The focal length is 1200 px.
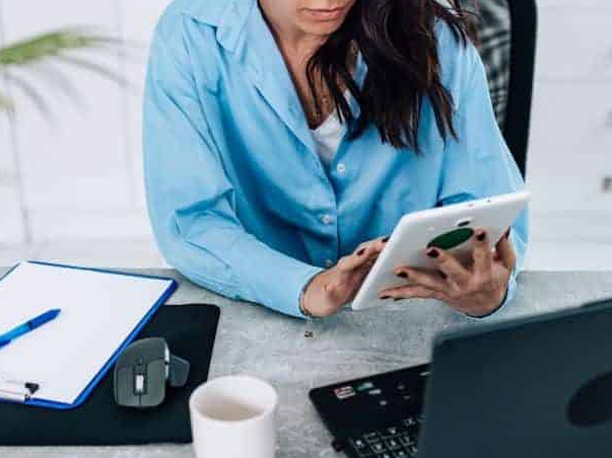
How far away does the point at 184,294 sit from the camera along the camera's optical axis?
4.78ft

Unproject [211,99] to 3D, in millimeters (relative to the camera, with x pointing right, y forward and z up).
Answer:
(-125, 1601, 172)

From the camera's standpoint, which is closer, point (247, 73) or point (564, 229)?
point (247, 73)

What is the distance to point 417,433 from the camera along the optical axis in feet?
3.79

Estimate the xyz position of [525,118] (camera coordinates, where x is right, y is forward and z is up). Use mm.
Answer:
(332, 1801, 168)

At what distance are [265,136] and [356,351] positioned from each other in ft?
1.36

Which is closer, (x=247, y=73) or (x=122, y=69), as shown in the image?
(x=247, y=73)

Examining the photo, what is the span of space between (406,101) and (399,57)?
0.06 metres

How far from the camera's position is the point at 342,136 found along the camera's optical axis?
5.39 feet

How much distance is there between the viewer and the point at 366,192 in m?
1.66

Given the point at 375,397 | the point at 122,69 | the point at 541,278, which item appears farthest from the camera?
the point at 122,69

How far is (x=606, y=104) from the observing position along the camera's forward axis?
3.05 metres

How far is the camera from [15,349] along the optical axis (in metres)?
1.31

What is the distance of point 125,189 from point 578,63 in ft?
4.00

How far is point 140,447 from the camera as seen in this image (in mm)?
1158

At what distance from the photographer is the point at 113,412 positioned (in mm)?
1210

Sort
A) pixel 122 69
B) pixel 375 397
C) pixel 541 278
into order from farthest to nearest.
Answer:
pixel 122 69 → pixel 541 278 → pixel 375 397

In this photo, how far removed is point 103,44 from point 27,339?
51 cm

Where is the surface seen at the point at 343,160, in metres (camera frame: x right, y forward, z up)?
(0.05, 1.64, 0.09)

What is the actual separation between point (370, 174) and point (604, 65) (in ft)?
5.06

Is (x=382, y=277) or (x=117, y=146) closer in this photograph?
(x=382, y=277)

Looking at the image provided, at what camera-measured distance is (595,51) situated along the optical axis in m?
2.98

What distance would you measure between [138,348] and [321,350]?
0.20m
